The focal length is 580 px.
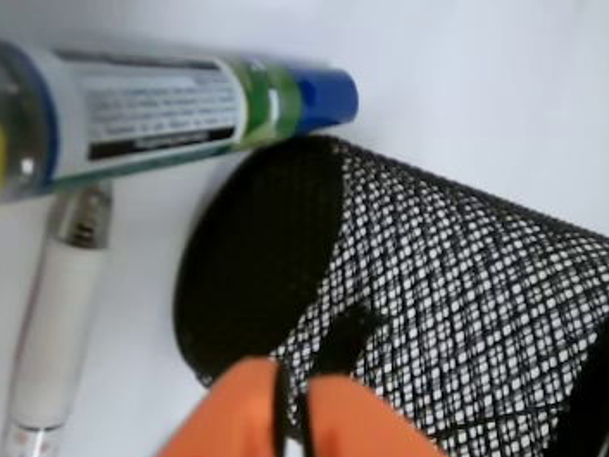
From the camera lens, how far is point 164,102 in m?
0.097

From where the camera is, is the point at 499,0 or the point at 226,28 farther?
the point at 499,0

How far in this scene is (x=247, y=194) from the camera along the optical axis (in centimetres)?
14.8

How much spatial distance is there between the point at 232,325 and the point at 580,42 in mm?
460

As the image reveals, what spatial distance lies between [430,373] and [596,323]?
0.035 metres

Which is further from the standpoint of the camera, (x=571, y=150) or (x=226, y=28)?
(x=571, y=150)

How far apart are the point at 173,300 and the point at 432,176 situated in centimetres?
7.5

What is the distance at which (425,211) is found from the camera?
0.139m

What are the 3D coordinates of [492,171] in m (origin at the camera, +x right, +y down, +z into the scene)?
(0.133, -0.040, 0.408)

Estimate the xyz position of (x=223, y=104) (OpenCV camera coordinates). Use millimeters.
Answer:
(-15, -23, 110)

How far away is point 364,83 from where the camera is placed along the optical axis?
0.647 ft

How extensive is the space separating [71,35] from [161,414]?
108 millimetres

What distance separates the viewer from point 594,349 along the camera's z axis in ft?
0.365

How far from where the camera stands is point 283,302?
141 millimetres

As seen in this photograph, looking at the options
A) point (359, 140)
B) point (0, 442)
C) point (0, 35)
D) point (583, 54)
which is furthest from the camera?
point (583, 54)

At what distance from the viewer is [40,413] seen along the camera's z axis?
118 mm

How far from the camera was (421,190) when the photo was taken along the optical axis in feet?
0.474

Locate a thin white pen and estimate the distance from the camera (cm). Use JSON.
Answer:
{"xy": [49, 378], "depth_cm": 11.7}
